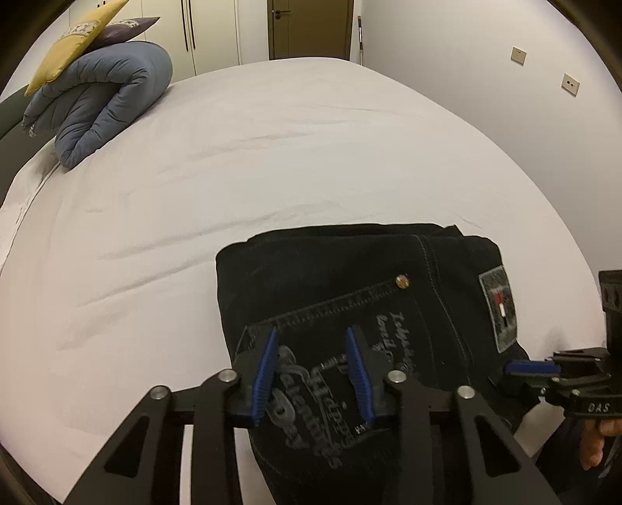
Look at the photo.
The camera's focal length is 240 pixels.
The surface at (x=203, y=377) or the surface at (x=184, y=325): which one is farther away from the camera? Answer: The surface at (x=184, y=325)
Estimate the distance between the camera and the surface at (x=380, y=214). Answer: 0.249 m
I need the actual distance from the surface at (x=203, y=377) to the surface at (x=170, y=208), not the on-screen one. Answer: 0.208 m
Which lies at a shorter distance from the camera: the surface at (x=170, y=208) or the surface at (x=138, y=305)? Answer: The surface at (x=138, y=305)
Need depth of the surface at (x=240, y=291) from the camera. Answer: 0.161 m
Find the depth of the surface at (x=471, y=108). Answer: 1.053 m
